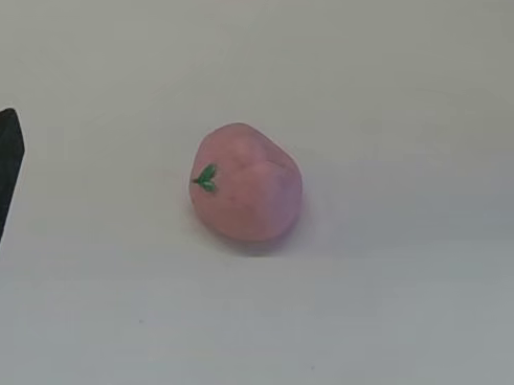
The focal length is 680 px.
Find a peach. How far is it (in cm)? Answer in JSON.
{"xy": [246, 183], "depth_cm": 30.8}
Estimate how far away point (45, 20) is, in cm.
52.5
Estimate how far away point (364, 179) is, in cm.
37.3
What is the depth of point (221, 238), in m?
0.342
